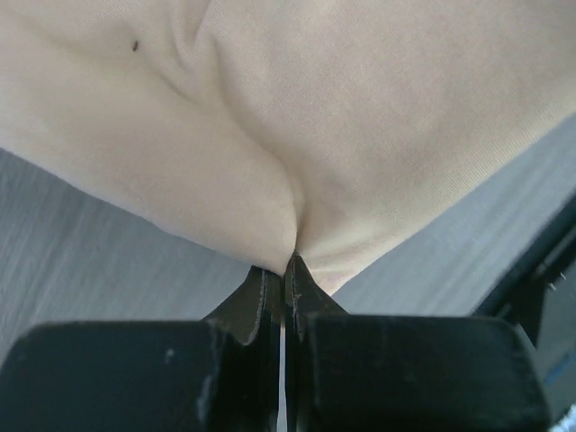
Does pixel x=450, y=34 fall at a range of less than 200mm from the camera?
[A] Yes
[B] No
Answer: A
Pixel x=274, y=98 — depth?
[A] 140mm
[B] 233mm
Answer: A
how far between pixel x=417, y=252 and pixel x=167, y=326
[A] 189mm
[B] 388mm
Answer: A
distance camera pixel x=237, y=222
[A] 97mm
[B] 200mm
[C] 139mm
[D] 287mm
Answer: C
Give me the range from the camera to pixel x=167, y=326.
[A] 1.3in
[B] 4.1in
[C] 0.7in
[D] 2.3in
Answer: A
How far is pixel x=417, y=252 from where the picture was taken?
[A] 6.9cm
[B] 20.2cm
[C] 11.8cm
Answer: B
